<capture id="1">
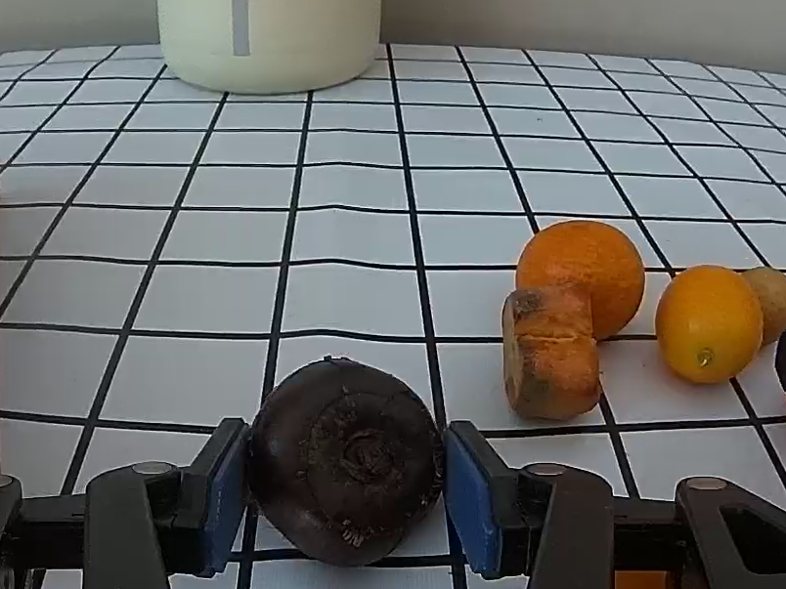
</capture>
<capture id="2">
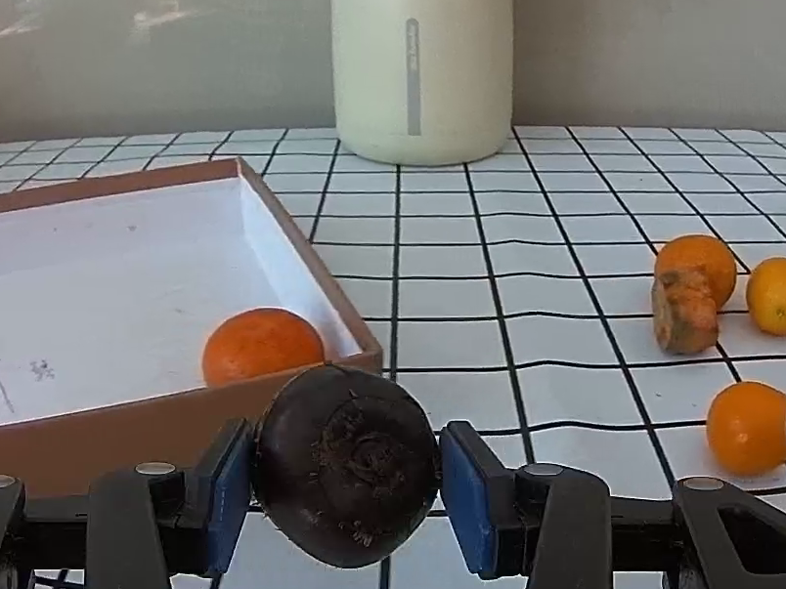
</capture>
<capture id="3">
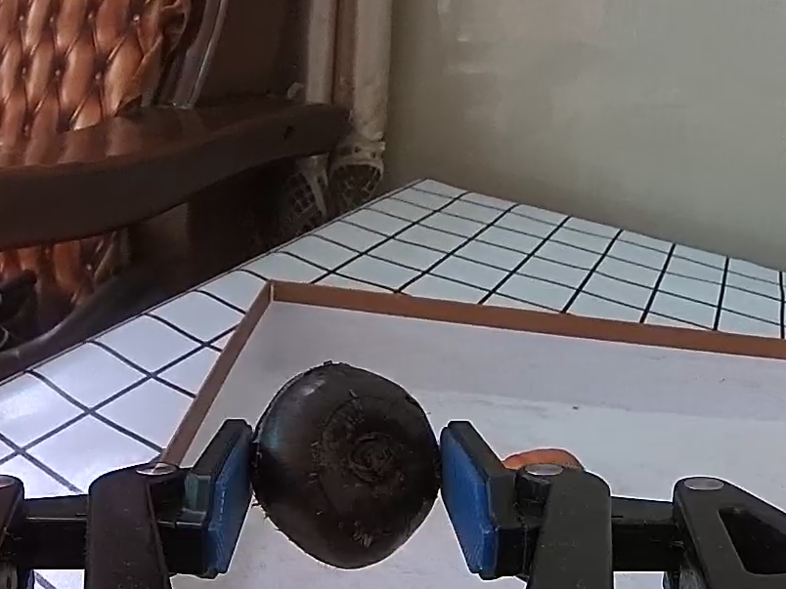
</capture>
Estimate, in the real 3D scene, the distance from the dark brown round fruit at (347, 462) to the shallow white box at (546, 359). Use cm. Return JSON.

{"value_cm": 21.1}

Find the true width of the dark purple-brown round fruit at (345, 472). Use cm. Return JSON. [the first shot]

{"value_cm": 3.9}

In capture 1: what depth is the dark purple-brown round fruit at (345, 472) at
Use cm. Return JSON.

{"value_cm": 13.5}

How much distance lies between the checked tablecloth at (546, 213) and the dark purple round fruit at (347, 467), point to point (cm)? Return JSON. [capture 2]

{"value_cm": 32.5}

